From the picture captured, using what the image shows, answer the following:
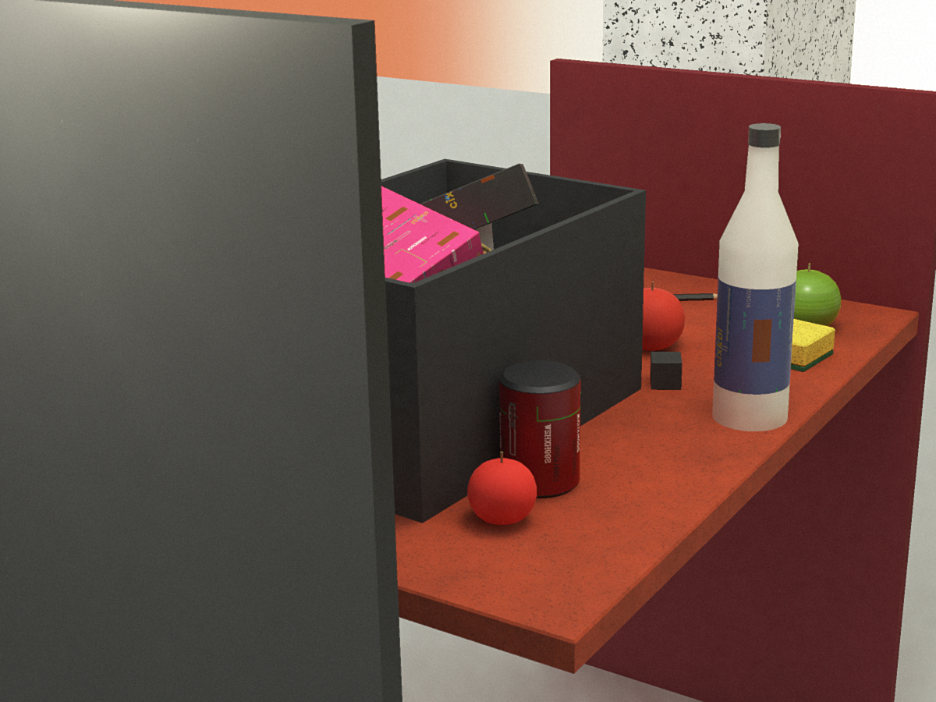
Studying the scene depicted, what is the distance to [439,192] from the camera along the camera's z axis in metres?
1.67

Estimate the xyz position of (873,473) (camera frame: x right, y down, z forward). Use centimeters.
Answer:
(52.2, 15.7, 192.0)

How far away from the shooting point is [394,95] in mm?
6528

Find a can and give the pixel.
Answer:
(542, 423)

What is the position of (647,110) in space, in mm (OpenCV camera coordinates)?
(232, -312, 1935)

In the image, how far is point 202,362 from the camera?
886 mm

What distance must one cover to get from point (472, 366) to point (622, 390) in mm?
287

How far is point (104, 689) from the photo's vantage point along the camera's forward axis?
1041 mm

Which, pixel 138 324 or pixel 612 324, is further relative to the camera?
pixel 612 324

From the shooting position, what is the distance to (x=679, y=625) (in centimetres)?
216.2

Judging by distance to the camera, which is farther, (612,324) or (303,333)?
(612,324)

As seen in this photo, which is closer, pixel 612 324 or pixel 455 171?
pixel 612 324

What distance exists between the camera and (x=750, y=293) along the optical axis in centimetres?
144.7

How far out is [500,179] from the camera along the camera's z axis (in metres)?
1.47

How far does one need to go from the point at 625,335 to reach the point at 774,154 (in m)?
0.25

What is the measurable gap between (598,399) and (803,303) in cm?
33.0

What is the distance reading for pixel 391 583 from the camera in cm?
87.7

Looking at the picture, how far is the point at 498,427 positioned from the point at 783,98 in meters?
0.68
